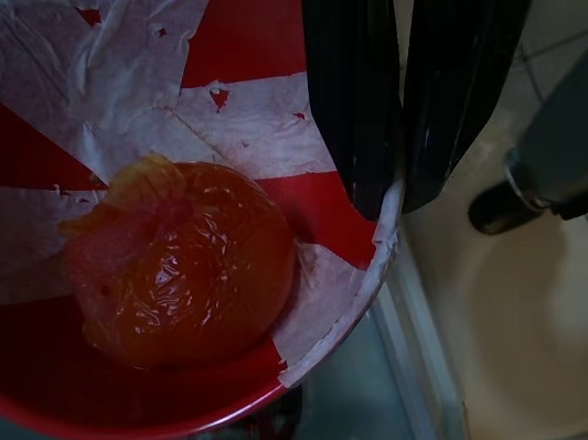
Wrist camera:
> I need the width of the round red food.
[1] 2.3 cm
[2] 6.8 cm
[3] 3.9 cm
[2] 6.8 cm
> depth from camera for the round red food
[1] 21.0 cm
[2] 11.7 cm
[2] 11.7 cm
